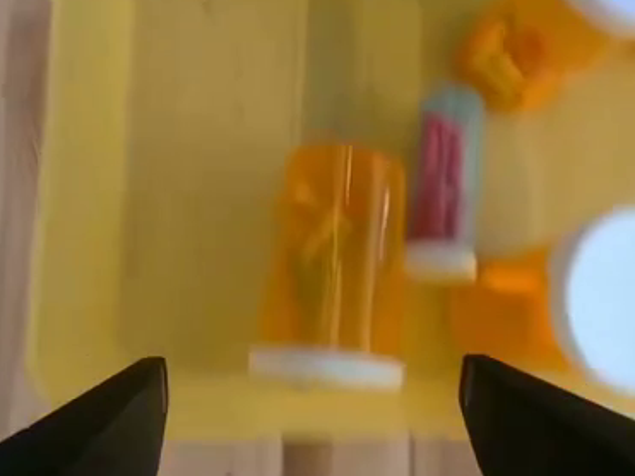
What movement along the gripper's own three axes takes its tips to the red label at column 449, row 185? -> Right: 4.7 centimeters, up: 2.3 centimeters, forward: 7.9 centimeters
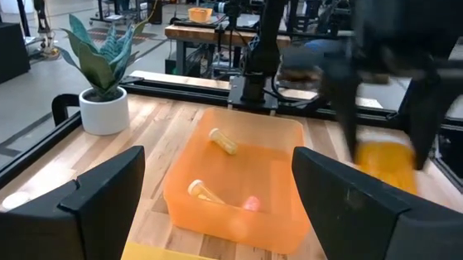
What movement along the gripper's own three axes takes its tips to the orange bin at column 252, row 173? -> Right: 8.4 centimeters, down: 21.6 centimeters, forward: 32.7 centimeters
